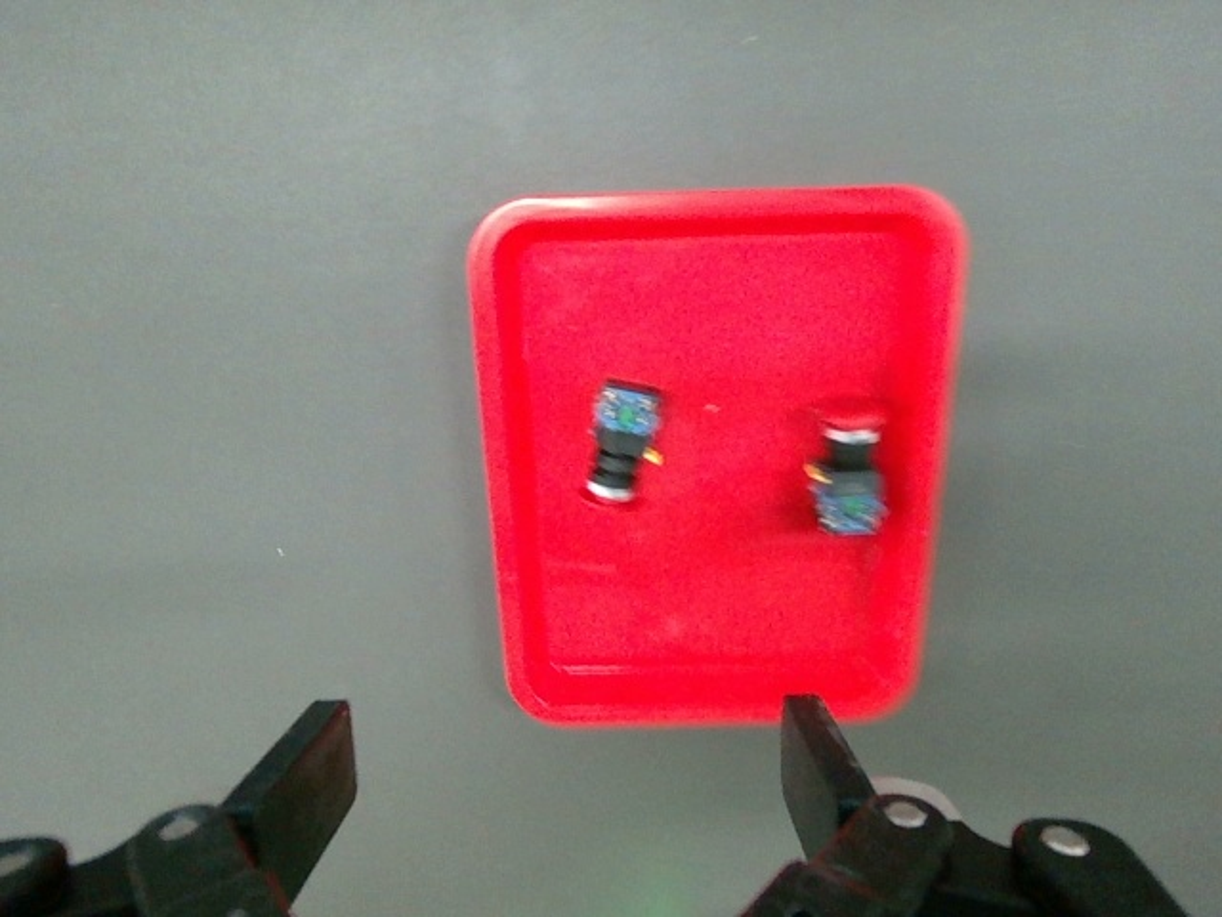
Planning a pinch grasp on the red tray: how wide is it?
[A] 66 mm
[B] 273 mm
[C] 134 mm
[D] 555 mm
Answer: [B] 273 mm
